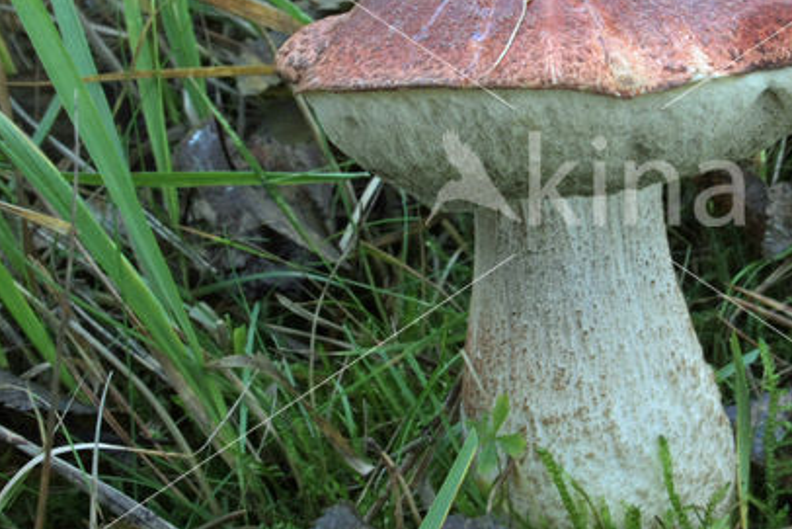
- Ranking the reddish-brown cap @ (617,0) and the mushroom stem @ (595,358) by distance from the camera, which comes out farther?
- The mushroom stem
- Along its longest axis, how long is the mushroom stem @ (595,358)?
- Around 76 millimeters
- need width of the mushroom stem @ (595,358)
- Around 53 millimeters
